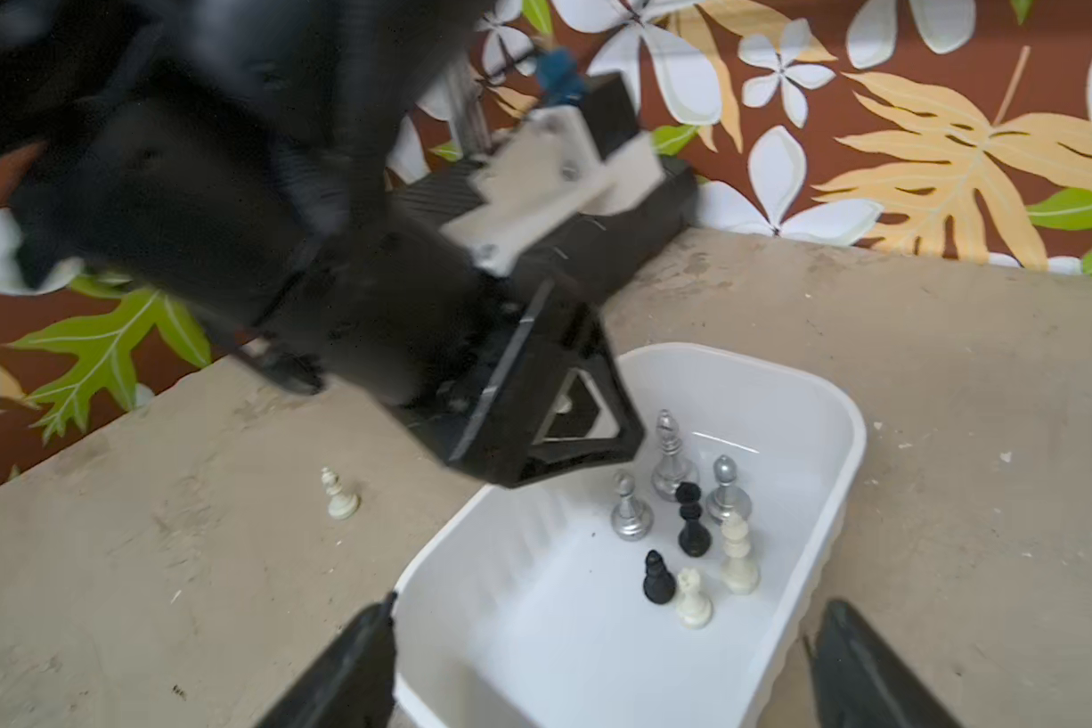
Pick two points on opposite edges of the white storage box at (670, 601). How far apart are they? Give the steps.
Actual size ≈ 16.7 cm
Endpoints: (461, 510), (786, 652)
Apparent size = √((786 - 461)² + (652 - 510)²) = 355 px
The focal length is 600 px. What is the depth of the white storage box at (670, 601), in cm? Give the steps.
Distance from the camera = focal length × actual size / apparent size = 600 × 16.7 / 355 = 28.2 cm
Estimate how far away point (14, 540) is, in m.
0.463
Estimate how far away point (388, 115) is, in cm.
12.9
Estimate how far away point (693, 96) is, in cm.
68.2
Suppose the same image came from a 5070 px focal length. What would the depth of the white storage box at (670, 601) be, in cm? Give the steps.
Distance from the camera = focal length × actual size / apparent size = 5070 × 16.7 / 355 = 238.5 cm
